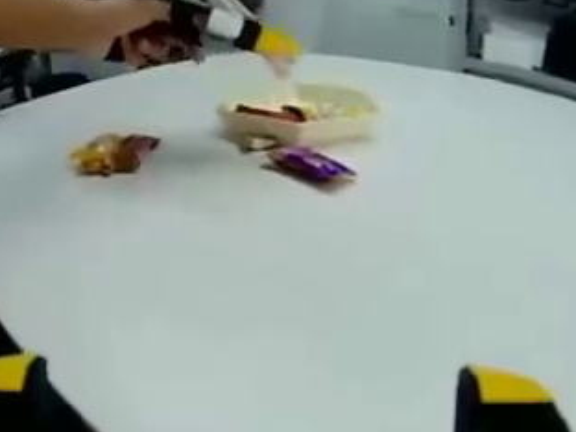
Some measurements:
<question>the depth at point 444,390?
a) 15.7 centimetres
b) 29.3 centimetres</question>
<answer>a</answer>
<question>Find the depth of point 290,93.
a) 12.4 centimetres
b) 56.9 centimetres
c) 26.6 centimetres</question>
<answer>b</answer>
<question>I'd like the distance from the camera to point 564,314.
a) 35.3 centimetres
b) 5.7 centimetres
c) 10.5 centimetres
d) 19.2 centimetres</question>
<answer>d</answer>
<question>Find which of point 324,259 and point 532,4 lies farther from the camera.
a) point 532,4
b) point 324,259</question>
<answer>a</answer>
